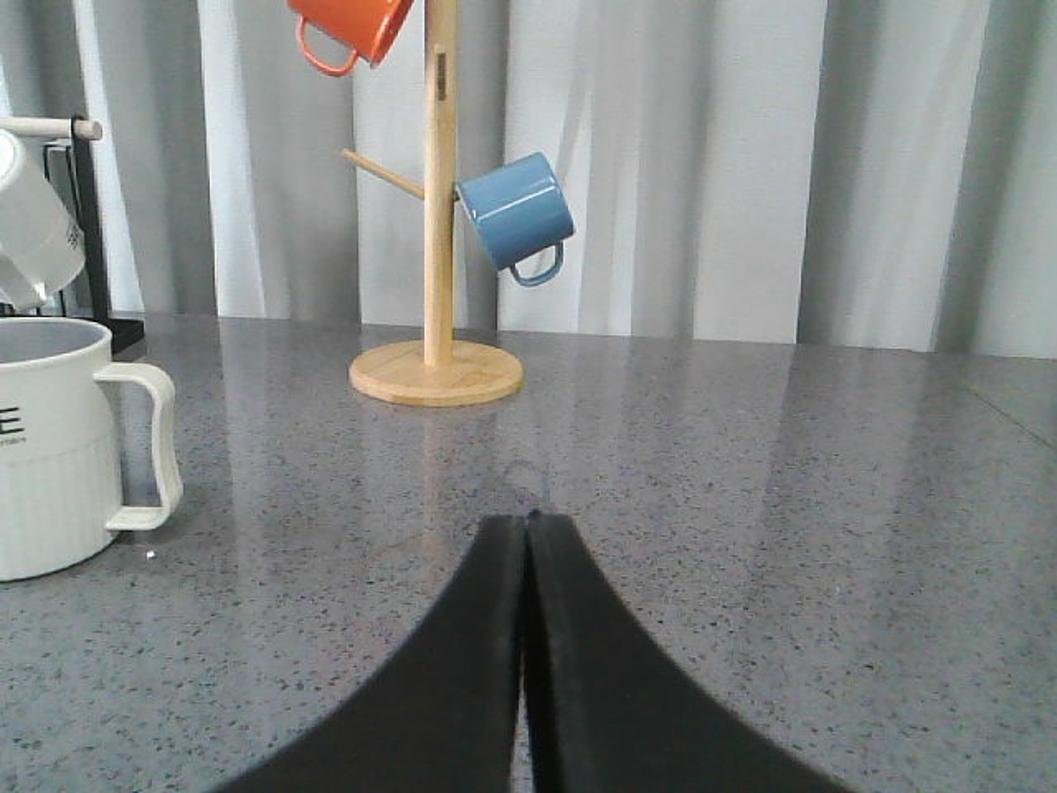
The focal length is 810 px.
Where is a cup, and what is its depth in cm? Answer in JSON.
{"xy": [516, 207], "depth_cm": 56.6}
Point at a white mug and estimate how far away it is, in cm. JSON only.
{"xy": [63, 512], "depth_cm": 35.3}
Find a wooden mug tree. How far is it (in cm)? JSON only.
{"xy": [438, 370], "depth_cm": 61.4}
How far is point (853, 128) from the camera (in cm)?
70.9
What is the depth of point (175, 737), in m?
0.270
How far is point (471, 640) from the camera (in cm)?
8.4
